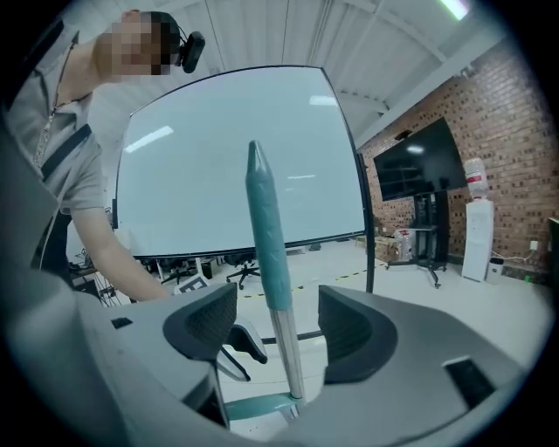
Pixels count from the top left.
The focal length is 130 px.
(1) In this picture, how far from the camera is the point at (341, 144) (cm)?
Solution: I'd estimate 44.5 centimetres.
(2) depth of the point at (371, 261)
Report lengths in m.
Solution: Roughly 0.454 metres.
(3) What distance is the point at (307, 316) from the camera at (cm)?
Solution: I'd estimate 102.2 centimetres.
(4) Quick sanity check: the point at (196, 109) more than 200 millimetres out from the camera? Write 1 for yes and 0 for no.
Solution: 1
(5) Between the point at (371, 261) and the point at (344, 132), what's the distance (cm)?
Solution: I'd say 53.9 centimetres.
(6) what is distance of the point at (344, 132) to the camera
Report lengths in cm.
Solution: 44.5 centimetres or so.
